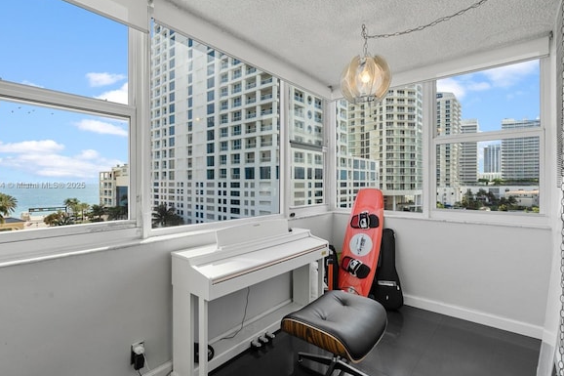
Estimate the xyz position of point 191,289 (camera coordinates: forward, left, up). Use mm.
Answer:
(1746, 561, -627)

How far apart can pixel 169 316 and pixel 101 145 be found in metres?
1.21

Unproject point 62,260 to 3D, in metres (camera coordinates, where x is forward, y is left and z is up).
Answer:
(1.46, 1.15, -0.38)

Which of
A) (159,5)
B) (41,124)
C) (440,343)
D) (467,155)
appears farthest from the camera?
(467,155)

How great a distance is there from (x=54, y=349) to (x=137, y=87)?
5.13 feet

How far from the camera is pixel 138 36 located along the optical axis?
6.02 feet

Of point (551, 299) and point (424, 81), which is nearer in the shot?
point (551, 299)

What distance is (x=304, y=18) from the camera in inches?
84.9

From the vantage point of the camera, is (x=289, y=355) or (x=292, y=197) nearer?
(x=289, y=355)

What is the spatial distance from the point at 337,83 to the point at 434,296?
265 cm

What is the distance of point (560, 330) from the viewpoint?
151cm

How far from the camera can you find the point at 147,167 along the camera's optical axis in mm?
1877

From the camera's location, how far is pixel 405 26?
2289 millimetres

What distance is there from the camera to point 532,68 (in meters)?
2.62

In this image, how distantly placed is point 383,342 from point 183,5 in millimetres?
3040

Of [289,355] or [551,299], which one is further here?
[289,355]

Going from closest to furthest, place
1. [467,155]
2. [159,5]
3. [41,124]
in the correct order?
1. [41,124]
2. [159,5]
3. [467,155]

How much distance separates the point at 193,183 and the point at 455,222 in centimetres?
253

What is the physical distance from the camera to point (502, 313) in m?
2.66

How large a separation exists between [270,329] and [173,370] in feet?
2.92

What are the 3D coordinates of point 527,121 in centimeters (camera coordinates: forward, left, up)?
(265, -221, 60)

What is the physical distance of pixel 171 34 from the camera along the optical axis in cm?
207

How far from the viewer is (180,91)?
213cm
